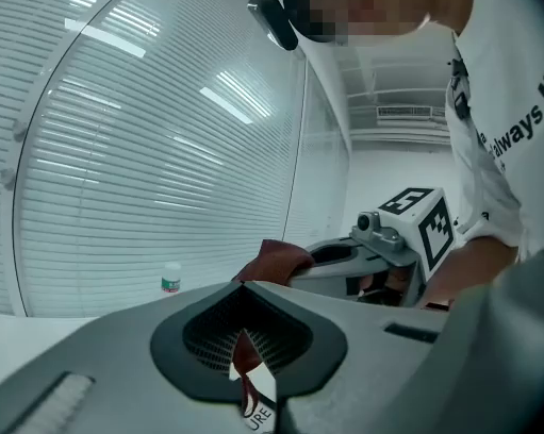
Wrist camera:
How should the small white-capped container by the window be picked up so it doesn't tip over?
Grip its sides gently, keeping it upright
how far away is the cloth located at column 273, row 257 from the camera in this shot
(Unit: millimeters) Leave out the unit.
163
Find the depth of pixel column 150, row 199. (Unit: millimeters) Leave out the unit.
347
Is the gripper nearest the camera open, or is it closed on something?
It looks closed, with its jaws meeting around something reddish-brown.
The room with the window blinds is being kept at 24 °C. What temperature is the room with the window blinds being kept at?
24 °C
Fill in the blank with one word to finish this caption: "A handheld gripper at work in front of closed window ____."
Blinds
